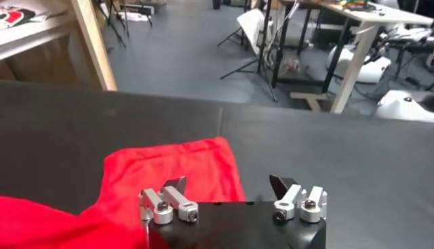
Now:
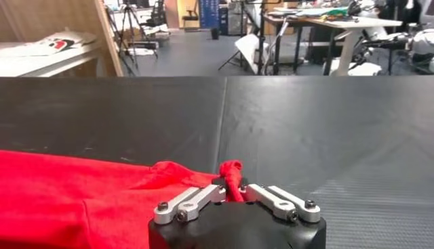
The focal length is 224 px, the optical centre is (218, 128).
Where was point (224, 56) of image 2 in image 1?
[224, 32]
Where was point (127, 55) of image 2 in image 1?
[118, 19]
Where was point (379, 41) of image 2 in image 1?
[404, 41]
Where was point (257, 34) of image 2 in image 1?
[262, 8]
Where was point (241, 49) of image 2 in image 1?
[243, 26]
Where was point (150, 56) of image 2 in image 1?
[144, 23]
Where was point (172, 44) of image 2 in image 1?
[169, 11]
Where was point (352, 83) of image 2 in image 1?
[397, 139]
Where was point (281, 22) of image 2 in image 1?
[292, 3]
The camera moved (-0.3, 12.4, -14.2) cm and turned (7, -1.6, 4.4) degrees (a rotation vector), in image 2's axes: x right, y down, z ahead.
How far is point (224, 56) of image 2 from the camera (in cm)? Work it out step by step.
Same point in image 1: (224, 32)
Lens distortion: small
Without the rotation = (224, 32) rotated by (-7, 1.6, -4.4) degrees = (224, 62)
Parallax in y = 62 - 56 = 6 px, too small to triangulate
Depth: about 399.0 cm
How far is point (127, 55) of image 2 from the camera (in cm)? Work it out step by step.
Same point in image 1: (118, 19)
Lens distortion: small
Without the rotation = (118, 19) rotated by (-7, 1.6, -4.4) degrees = (123, 59)
Parallax in x = 123 - 127 = -4 px, too small to triangulate
Depth: about 393.4 cm
